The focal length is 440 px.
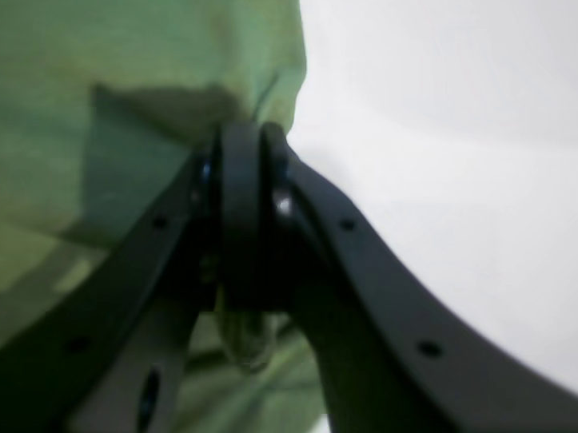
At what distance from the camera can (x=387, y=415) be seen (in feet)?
0.208

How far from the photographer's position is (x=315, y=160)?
17.0 cm

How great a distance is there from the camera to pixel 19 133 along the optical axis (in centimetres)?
12.2

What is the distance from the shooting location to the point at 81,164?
12.8cm

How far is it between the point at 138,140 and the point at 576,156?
18.4cm

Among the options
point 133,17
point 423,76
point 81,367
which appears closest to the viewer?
point 81,367

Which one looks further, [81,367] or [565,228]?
[565,228]

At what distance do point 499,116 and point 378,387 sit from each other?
0.153m

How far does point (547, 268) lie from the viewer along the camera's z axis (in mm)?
219

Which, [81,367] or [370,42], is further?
[370,42]

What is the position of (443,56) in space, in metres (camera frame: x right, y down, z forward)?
(0.058, -0.061, 0.168)

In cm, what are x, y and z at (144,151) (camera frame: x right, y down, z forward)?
(-4.5, -2.0, 13.1)

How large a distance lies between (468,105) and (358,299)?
0.138 meters

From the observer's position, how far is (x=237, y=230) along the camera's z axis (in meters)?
0.089

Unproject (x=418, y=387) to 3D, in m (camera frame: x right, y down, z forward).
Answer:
(0.015, 0.020, 0.054)

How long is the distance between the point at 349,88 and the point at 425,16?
0.037 meters

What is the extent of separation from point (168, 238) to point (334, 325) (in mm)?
33

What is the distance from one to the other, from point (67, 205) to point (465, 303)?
17.7 cm

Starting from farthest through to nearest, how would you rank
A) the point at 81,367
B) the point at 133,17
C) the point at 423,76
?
the point at 423,76, the point at 133,17, the point at 81,367

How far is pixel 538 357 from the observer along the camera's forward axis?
0.784 feet

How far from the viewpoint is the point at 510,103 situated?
183mm

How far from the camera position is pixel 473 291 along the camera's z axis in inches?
8.38

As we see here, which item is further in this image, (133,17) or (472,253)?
(472,253)
